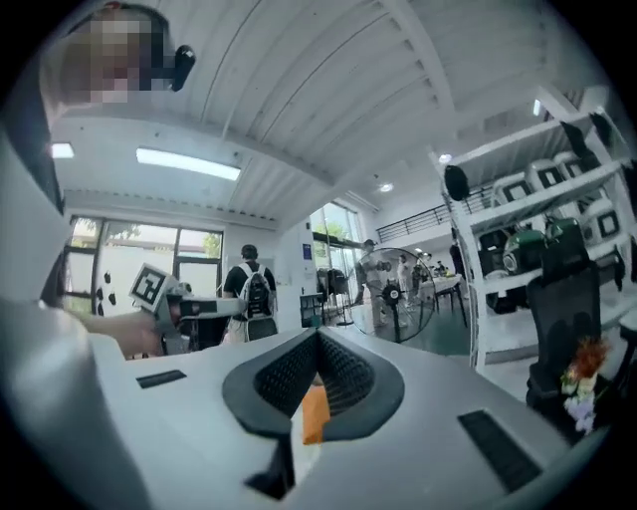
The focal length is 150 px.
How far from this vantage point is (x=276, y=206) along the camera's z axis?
3.05 metres

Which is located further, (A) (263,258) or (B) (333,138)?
(A) (263,258)

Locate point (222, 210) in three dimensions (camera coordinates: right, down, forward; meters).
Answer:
(-1.979, -0.902, 2.868)

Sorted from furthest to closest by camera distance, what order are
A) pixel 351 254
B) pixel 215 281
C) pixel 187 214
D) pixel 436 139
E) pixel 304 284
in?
pixel 351 254 > pixel 304 284 > pixel 215 281 > pixel 187 214 > pixel 436 139

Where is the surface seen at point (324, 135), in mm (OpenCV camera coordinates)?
(128, -1445, 1581)

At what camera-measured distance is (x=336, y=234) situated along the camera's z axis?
19.234ft

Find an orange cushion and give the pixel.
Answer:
(315,413)

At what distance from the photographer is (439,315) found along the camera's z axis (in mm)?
2315

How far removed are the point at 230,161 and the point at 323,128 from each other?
130.6 centimetres

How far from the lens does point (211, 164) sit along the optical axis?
132.3cm

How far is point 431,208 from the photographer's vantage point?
5.71 m

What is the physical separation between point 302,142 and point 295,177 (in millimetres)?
665

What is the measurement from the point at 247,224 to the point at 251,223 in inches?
3.95

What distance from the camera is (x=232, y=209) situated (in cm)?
289.6

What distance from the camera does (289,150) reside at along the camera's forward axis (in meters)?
1.75

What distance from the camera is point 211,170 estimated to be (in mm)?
1394

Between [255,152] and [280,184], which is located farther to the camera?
[280,184]

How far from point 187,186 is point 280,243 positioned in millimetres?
2376
